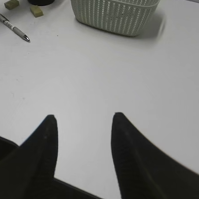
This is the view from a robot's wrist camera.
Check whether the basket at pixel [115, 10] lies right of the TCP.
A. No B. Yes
B.
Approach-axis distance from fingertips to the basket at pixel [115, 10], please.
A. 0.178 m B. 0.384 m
B.
